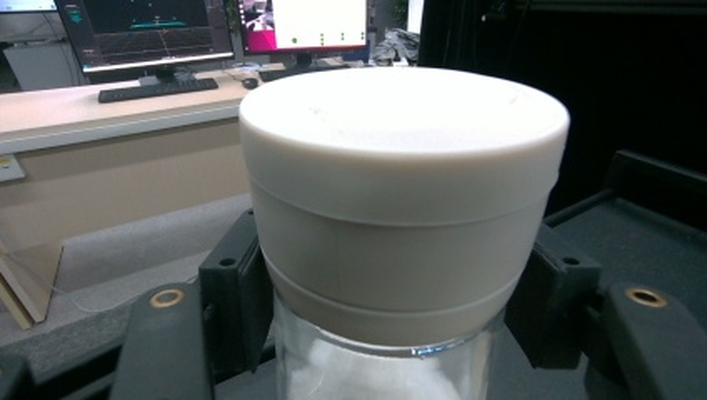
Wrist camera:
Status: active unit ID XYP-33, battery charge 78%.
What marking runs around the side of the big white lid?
Thin horizontal raised lines

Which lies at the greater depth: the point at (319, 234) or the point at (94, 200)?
The point at (94, 200).

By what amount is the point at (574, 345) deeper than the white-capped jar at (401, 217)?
~2.7 centimeters.

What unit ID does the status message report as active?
The active unit ID is XYP-33.

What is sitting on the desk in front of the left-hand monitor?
A black keyboard is on the desk in front of that monitor.

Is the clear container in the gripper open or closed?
It is closed, with its lid on.

